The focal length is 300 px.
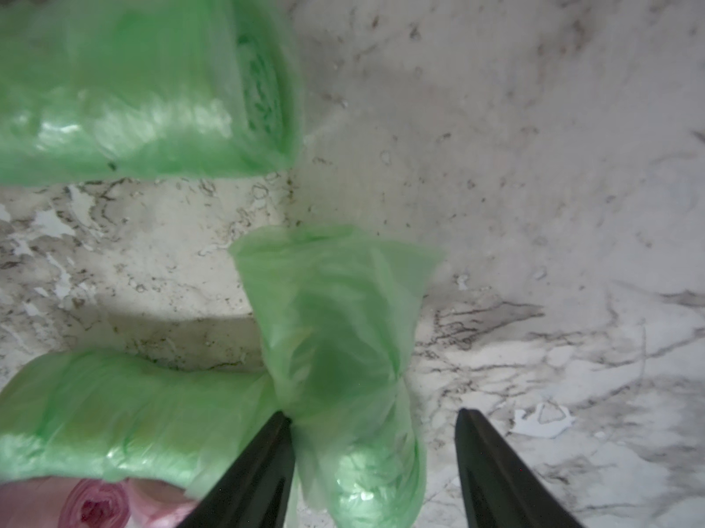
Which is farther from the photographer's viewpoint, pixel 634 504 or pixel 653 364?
pixel 634 504

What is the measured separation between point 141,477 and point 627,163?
0.182 meters

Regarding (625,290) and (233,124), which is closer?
(233,124)

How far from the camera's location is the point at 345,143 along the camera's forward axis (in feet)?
0.297

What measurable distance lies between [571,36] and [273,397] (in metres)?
0.136

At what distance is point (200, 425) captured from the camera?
99 millimetres

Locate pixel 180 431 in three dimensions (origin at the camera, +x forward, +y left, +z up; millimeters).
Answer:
(100, 56, -51)

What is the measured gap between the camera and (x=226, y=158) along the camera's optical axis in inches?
2.68

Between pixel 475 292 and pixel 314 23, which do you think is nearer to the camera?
pixel 314 23

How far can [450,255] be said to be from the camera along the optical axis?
0.328 ft

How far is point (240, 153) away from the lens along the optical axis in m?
0.068

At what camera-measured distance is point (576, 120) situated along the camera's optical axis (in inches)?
3.22

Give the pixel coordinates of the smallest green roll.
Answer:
(336, 320)

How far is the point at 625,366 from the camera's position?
0.109 meters

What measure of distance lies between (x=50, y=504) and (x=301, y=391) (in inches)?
5.48

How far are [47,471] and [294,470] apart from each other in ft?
0.262

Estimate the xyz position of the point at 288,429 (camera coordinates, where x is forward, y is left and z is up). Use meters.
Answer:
(0.089, 0.019, -0.046)

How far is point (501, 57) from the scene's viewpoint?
3.09 inches
